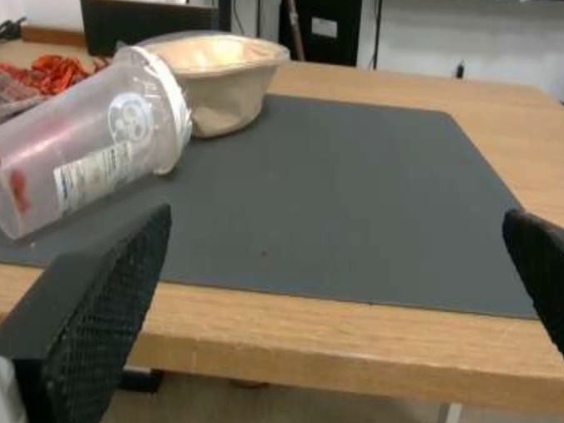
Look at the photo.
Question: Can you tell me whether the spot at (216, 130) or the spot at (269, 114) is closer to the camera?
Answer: the spot at (216, 130)

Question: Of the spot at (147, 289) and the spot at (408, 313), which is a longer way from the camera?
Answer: the spot at (408, 313)

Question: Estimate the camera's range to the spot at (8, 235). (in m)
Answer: 0.28 m

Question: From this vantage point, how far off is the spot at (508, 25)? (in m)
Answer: 2.60 m

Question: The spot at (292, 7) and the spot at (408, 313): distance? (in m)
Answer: 2.56 m

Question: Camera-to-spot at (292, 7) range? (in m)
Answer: 2.57 m

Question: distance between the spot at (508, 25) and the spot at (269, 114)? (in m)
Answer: 2.73 m

